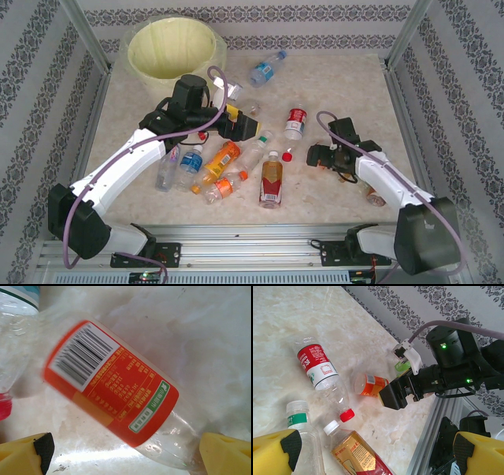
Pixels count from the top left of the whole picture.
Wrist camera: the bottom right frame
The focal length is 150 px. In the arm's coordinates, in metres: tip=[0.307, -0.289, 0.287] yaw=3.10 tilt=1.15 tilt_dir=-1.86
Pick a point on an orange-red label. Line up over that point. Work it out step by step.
Orange-red label: pixel (371, 385)
Where the gripper would land: (305, 474)
Offset right in the image ≈ 0.099 m
Offset up in the image ≈ 0.200 m
Image right, in the arm's axes = (cos(yaw), sin(yaw)) = (cos(3.10), sin(3.10)) = (-0.999, 0.042)
Image up, in the arm's axes = (-sin(yaw), cos(yaw)) = (-0.042, -0.999)
Move = offset right × image right + offset up × image up = 0.099 × (-0.999, 0.042) + 0.200 × (-0.042, -0.999) = (-0.107, -0.196) m
Goal = tip + move = (0.307, -0.289) + (-0.107, -0.196) = (0.200, -0.485) m
Distance to move = √((-0.107)² + (-0.196)²) = 0.223 m
Lined up to begin with (within 0.02 m)? 0.223 ≥ 0.02, so no
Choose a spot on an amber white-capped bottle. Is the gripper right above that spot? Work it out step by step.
Amber white-capped bottle: pixel (355, 453)
Where the gripper would land: (305, 474)
Offset right in the image ≈ 0.072 m
Offset up in the image ≈ 0.034 m
Image right, in the arm's axes = (cos(yaw), sin(yaw)) = (cos(3.10), sin(3.10)) = (-0.999, 0.042)
Image up, in the arm's axes = (-sin(yaw), cos(yaw)) = (-0.042, -0.999)
Move = offset right × image right + offset up × image up = 0.072 × (-0.999, 0.042) + 0.034 × (-0.042, -0.999) = (-0.073, -0.031) m
Goal = tip + move = (0.307, -0.289) + (-0.073, -0.031) = (0.234, -0.320) m
Distance to move = √((-0.073)² + (-0.031)²) = 0.079 m
Lined up (within 0.02 m)? 0.079 ≥ 0.02, so no
